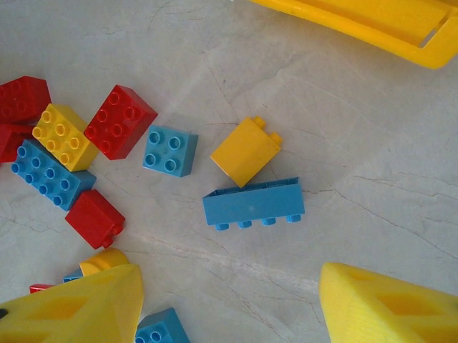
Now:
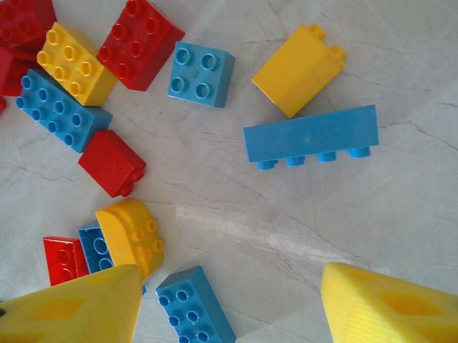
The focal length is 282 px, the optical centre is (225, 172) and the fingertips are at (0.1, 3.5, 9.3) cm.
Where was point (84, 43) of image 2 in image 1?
[73, 121]
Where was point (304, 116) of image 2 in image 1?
[249, 189]
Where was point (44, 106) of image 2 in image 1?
[36, 171]
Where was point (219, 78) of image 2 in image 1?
[184, 155]
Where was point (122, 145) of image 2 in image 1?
[104, 203]
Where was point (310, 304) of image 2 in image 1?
[267, 339]
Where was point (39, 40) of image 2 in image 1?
[35, 116]
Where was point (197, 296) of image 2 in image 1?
[169, 336]
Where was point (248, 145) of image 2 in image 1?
[207, 211]
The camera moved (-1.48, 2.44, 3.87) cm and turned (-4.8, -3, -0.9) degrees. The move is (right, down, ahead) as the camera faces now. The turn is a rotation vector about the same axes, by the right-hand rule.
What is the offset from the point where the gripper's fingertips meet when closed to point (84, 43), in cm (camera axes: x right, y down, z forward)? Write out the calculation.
Same point in image 1: (73, 121)
Lens distortion: small
With the camera's turn undone = (73, 121) rotated by (4.8, 3, 0.9) degrees = (90, 96)
Shift in y = 96 − 43 = 53 px
Pixels from centre = 96 − 172 = -76 px
Depth = (focal length × move down − pixels from centre × move ahead) ÷ shift = (282 × 2.44 − (-76) × 3.87) ÷ 53 = (688.08 − (-294.12)) ÷ 53 = 982.2 ÷ 53 = 18.5 cm
Right of the camera ≈ -9.4 cm
Down from the camera ≈ -8.6 cm
From the fingertips = (right, down, depth) − fingertips = (-9.4, -8.6, 18.5) − (0.1, 3.5, 9.3) = (-9.5, -12.1, 9.2) cm
Between the fingers? no
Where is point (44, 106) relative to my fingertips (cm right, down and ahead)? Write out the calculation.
Same point in image 1: (36, 171)
Lens distortion: small
With the camera's turn undone = (36, 171) rotated by (4.8, 3, 0.9) degrees = (56, 145)
Shift in y = 145 − 106 = 39 px
Pixels from centre = 145 − 172 = -27 px
Depth = (focal length × move down − pixels from centre × move ahead) ÷ shift = (282 × 2.44 − (-27) × 3.87) ÷ 39 = (688.08 − (-104.49)) ÷ 39 = 792.57 ÷ 39 = 20.3 cm
Right of the camera ≈ -13.2 cm
Down from the camera ≈ -4.8 cm
From the fingertips = (right, down, depth) − fingertips = (-13.2, -4.8, 20.3) − (0.1, 3.5, 9.3) = (-13.3, -8.3, 11.0) cm
Between the fingers? no
